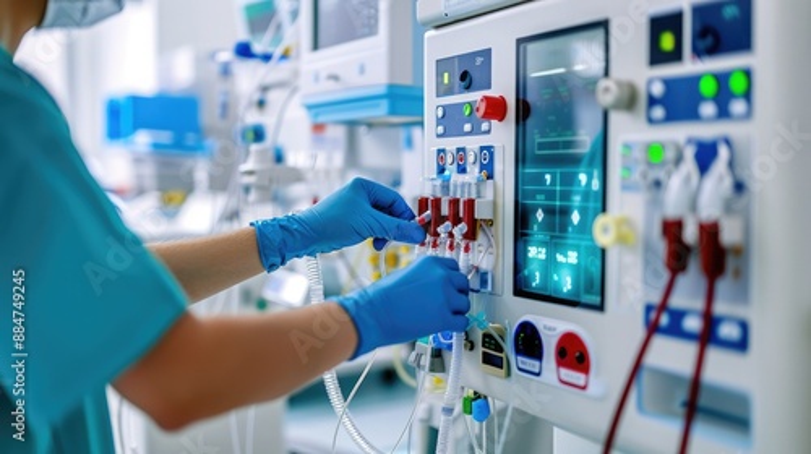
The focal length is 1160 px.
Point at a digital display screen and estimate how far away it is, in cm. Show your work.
Location: (560, 166)
Edges: (557, 302), (566, 29)
Apparent span = √((566 - 557)² + (302 - 29)²) = 273 px
True span ≈ 29.6 cm
Depth = focal length × true span / apparent span = 1160 × 29.6 / 273 = 125.8 cm
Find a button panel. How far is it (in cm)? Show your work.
Location: (693, 326)
Edges: (646, 315), (748, 338)
Apparent span = √((748 - 646)² + (338 - 315)²) = 105 px
True span ≈ 9.8 cm
Depth = focal length × true span / apparent span = 1160 × 9.8 / 105 = 108.3 cm
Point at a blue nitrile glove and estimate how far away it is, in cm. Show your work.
Location: (338, 224)
Edges: (258, 242), (409, 208)
Apparent span = √((409 - 258)² + (242 - 208)²) = 155 px
True span ≈ 19.5 cm
Depth = focal length × true span / apparent span = 1160 × 19.5 / 155 = 145.9 cm
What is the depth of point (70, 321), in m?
1.07
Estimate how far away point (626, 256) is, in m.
1.16
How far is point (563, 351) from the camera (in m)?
1.24
